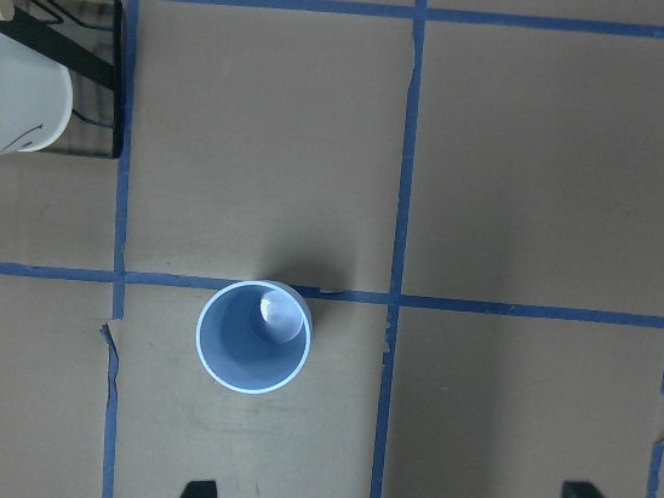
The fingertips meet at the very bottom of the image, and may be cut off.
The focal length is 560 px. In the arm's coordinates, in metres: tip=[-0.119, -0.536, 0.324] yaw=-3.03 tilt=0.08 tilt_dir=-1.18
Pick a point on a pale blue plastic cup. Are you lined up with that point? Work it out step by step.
Pale blue plastic cup: pixel (253, 330)
Spot straight below the gripper: (367, 345)
Offset right in the image ≈ -0.098 m
Offset up in the image ≈ 0.016 m
Image right, in the arm's axes = (cos(yaw), sin(yaw)) = (cos(-3.03), sin(-3.03)) = (-0.994, -0.111)
Image up, in the arm's axes = (-sin(yaw), cos(yaw)) = (0.111, -0.994)
Move = offset right · image right + offset up · image up = -0.098 · (-0.994, -0.111) + 0.016 · (0.111, -0.994) = (0.099, -0.005) m
Goal = tip + move = (-0.119, -0.536) + (0.099, -0.005) = (-0.020, -0.541) m
Length of the move = √(0.099² + (-0.005)²) = 0.099 m
Lined up (within 0.02 m)? 0.099 ≥ 0.02, so no
